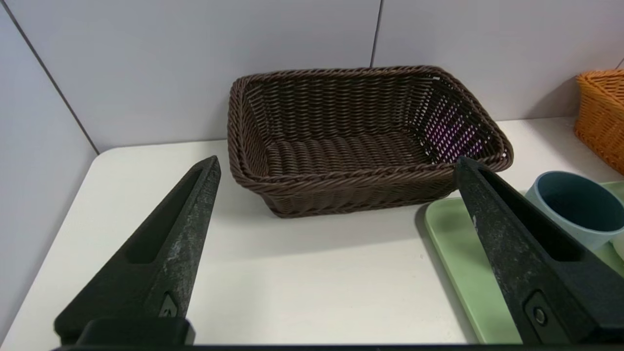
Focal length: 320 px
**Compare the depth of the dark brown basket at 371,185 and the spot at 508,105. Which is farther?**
The spot at 508,105.

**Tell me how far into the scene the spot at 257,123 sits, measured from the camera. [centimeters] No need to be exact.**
About 42 centimeters.

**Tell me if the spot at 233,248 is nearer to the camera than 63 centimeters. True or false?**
True.

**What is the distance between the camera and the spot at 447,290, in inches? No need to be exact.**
About 13 inches.

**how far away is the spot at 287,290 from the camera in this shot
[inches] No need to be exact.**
About 12 inches.

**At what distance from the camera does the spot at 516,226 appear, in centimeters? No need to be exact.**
About 8 centimeters.

